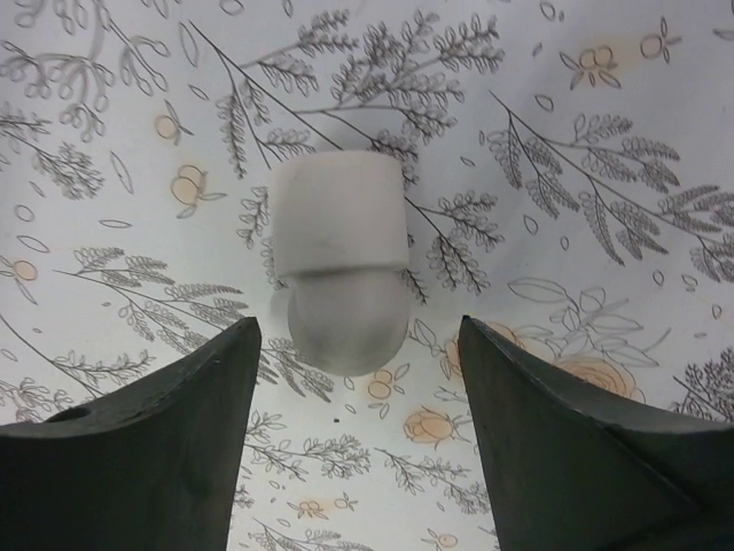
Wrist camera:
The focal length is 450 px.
Estimate the distance between the camera and the spot at 443,192.
roughly 0.143 m
Between the spot at 607,35 and the spot at 321,468, what's closest to the camera?
the spot at 607,35
Length of the straight line joining the spot at 582,312 and the spot at 422,47?
roughly 0.101 m
Which sits in front relative to the camera, the spot at 422,47 or the spot at 135,343?
the spot at 422,47
Which one is less deep in the scene, the spot at 582,312 or the spot at 471,445?
the spot at 582,312
what is distance between the spot at 607,35 and the spot at 471,445
roughly 0.149 m
